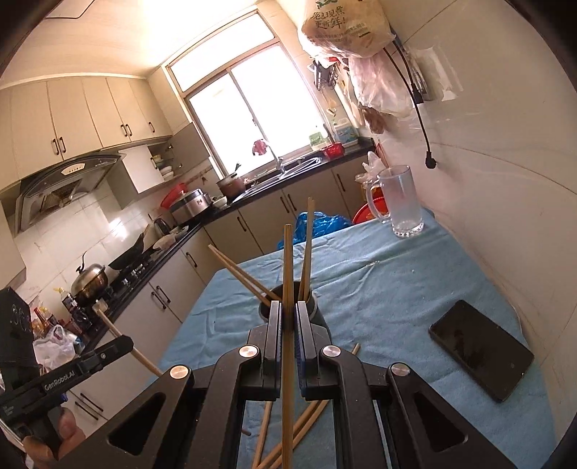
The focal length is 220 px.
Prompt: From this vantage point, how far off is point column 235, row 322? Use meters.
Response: About 0.463 meters.

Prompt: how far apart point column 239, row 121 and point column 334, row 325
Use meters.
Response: Looks like 2.118 meters.

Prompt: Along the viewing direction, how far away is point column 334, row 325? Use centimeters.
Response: The camera is 34.5 centimeters from point column 334, row 325.

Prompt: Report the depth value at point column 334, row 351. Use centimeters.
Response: It's 7.6 centimeters away.

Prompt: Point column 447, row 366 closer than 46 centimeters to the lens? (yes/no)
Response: Yes

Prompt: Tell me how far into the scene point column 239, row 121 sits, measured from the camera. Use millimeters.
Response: It's 1953 millimeters away.

